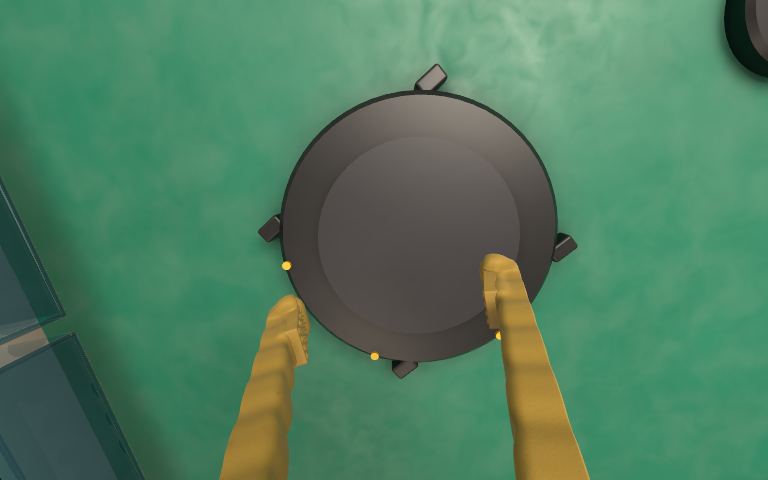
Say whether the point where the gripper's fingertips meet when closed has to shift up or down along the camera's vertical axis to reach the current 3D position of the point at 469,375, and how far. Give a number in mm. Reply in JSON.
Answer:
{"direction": "down", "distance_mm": 123}

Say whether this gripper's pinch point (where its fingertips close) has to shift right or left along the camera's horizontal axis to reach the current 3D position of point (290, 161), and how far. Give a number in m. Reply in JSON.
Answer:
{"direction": "left", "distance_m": 0.096}

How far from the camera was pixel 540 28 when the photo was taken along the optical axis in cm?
26.8

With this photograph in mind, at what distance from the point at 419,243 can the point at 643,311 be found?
259mm

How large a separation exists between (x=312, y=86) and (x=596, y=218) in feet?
1.00

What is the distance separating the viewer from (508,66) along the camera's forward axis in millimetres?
275

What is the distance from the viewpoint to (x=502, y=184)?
0.862ft

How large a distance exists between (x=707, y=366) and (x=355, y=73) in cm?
48.5

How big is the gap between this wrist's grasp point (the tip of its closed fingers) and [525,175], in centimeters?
17.6

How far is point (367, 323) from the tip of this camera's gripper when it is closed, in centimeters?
14.1

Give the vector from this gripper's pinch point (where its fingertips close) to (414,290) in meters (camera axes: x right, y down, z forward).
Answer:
(0.024, 0.017, 0.115)

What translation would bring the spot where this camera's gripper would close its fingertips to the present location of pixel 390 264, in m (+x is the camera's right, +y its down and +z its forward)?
(0.001, -0.008, 0.110)

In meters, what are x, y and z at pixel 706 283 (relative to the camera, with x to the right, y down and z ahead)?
(0.334, 0.045, 0.315)

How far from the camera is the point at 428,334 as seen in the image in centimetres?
30.1

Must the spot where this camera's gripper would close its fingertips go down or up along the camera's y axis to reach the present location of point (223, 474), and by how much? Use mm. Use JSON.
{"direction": "down", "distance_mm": 24}

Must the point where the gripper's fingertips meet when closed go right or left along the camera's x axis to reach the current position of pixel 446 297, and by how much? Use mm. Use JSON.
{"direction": "right", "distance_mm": 54}

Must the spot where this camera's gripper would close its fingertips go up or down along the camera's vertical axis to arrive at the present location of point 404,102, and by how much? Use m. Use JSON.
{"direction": "up", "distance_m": 0.146}

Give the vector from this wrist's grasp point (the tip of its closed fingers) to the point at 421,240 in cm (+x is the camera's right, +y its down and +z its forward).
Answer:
(2.9, -3.0, 10.4)

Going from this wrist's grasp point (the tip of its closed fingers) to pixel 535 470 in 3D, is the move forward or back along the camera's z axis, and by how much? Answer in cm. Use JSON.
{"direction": "back", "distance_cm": 11.5}

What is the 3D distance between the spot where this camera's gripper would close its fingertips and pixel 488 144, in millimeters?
168
